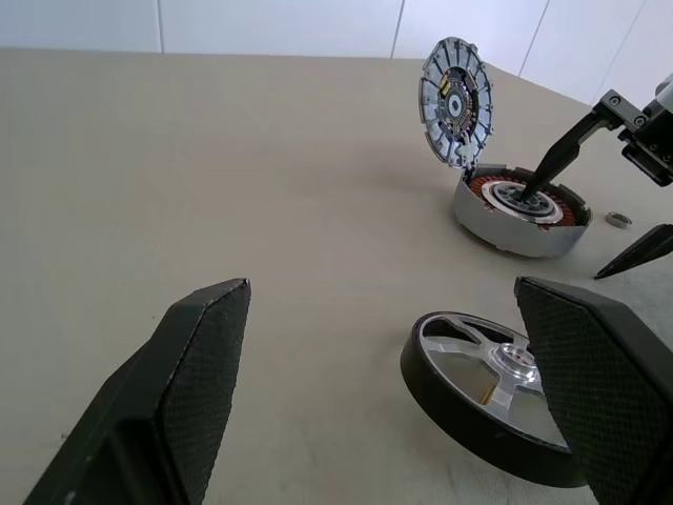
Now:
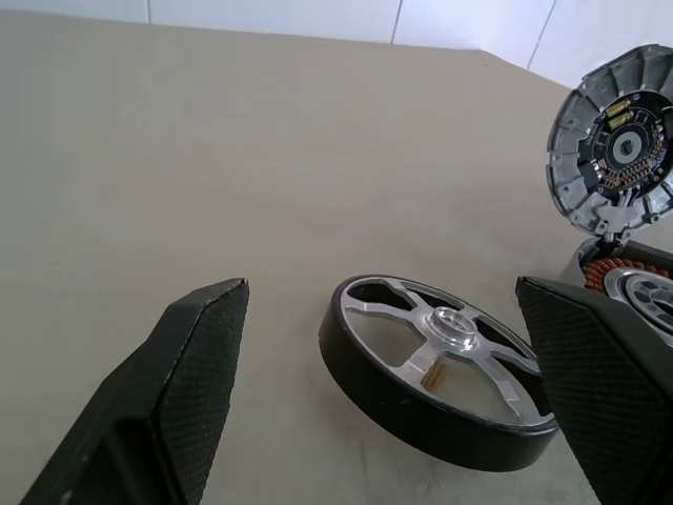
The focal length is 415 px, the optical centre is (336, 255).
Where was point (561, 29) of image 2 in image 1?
[551, 34]
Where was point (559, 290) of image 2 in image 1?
on the gripper
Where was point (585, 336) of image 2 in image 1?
on the gripper
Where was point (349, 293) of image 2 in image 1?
[424, 334]
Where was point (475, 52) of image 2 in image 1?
hidden
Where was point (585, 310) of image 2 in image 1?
on the gripper
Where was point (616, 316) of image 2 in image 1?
on the gripper
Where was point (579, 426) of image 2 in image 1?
on the gripper
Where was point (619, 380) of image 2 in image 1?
on the gripper
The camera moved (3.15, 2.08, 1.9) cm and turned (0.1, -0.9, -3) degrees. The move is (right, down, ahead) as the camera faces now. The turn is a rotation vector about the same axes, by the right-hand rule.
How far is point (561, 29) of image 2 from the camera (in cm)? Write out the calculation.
Match in image 1: (551, 34)
Lens distortion: small
Without the rotation = (551, 34) rotated by (-0.1, 0.9, 3) degrees = (571, 45)
Disparity in y = 45 - 29 = 16 px
Pixels from centre = 45 - 255 = -210 px
Depth = (focal length · move down - pixels from centre · move ahead) / disparity = (415 · 2.08 - (-210) · 1.9) / 16 = (863.2 - (-399)) / 16 = 1262.2 / 16 = 78.9 cm
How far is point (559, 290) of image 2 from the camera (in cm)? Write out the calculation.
Match in image 1: it moves with the camera, so can't triangulate
Depth by eye ≈ 8.4 cm
